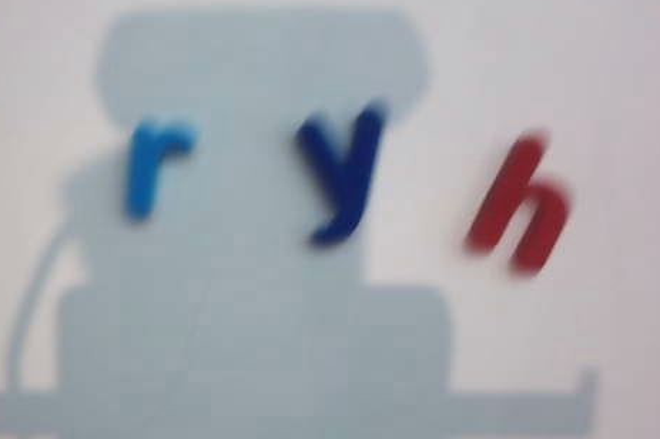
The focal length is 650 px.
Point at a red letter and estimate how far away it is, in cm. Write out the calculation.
Location: (511, 190)
Endpoints: (492, 186), (564, 221)
Size in pixels = sqrt((564 - 492)^2 + (221 - 186)^2) = 80 px
Actual size ≈ 2.1 cm
Depth = focal length * actual size / size in pixels = 650 * 2.1 / 80 = 17.1 cm
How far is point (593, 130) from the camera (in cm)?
17.3
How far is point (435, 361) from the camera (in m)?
0.181
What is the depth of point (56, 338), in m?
0.181
